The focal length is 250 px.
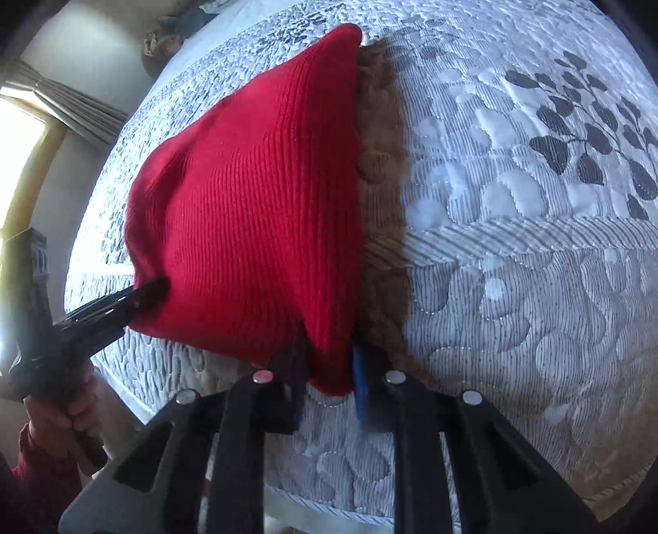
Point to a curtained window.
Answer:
(25, 136)

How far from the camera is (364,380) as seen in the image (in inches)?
3.05

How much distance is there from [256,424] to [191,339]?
0.11m

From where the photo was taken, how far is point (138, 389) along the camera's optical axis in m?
0.20

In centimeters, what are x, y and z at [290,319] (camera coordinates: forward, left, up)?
(11.6, 1.8, -2.3)

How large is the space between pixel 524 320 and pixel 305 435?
0.12 meters

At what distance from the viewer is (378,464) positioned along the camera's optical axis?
0.315 feet

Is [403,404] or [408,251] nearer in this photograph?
[403,404]

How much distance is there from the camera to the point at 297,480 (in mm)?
112

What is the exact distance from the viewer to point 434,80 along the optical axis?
121 mm

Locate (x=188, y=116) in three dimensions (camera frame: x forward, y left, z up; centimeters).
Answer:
(33.6, 25.1, 27.3)

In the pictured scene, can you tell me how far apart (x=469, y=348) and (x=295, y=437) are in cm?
10.2

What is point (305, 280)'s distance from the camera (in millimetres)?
104

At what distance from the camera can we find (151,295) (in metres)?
0.17

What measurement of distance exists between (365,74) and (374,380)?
210mm

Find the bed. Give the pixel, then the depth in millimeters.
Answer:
(535, 288), 81 millimeters

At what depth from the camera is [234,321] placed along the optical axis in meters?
0.13

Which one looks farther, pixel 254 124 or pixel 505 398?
pixel 254 124
